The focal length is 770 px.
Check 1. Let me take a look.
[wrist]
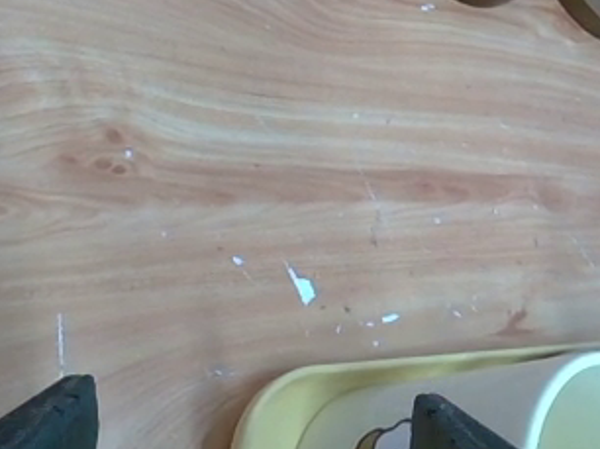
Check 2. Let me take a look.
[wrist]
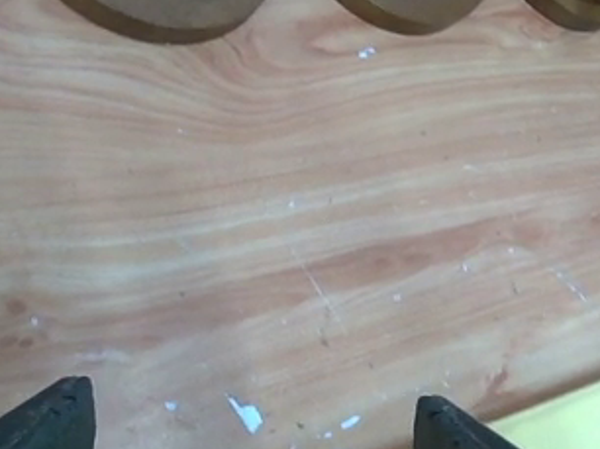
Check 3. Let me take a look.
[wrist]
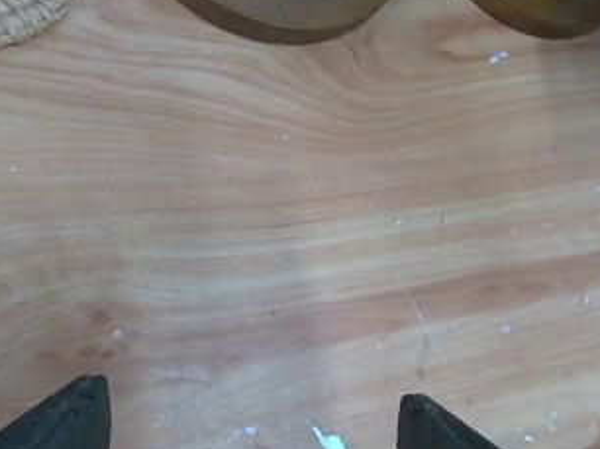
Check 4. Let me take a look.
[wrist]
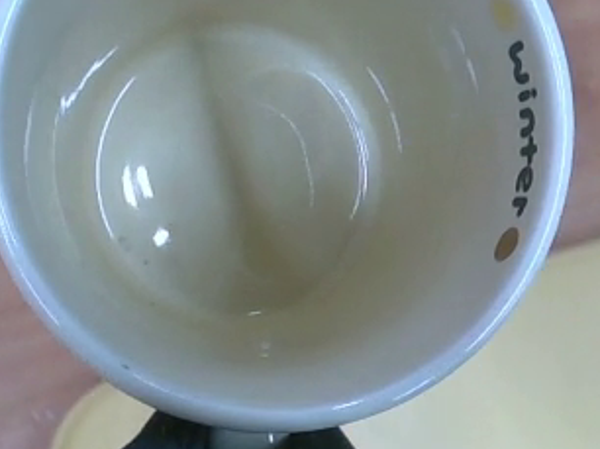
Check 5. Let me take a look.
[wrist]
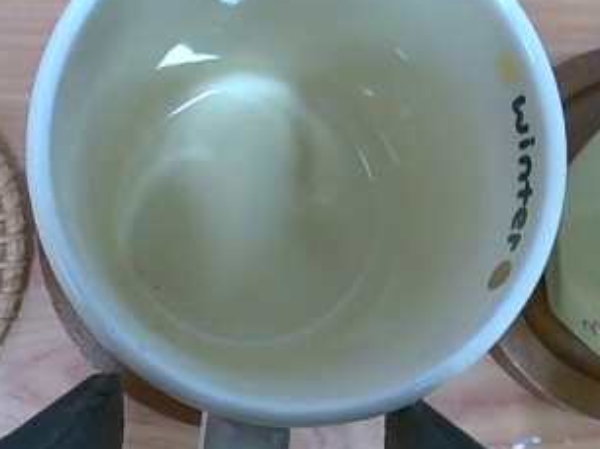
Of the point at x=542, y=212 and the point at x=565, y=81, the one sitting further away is the point at x=565, y=81.
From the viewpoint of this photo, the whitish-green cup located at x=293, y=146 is 19.8 cm away.
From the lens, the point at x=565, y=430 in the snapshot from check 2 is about 32.7 cm away.
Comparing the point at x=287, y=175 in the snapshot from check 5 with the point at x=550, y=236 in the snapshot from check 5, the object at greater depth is the point at x=287, y=175 in the snapshot from check 5.
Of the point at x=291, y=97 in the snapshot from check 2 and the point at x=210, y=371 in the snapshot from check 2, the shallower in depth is the point at x=210, y=371 in the snapshot from check 2.
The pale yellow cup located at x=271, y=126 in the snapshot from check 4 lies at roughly 14.5 cm from the camera.
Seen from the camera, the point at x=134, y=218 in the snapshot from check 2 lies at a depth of 25.5 cm.
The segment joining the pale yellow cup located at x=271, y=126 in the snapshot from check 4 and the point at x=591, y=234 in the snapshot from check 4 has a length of 22.9 cm.
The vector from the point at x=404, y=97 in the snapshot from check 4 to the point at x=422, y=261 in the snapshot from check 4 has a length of 3.0 cm.
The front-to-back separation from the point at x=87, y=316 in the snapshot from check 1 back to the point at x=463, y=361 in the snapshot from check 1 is 7.7 cm.
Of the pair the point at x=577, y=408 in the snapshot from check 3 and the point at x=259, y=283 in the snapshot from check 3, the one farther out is the point at x=577, y=408 in the snapshot from check 3.
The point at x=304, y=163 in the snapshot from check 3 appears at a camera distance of 26.0 cm.
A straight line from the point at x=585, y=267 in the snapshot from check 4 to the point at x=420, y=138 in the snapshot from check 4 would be 21.5 cm long.
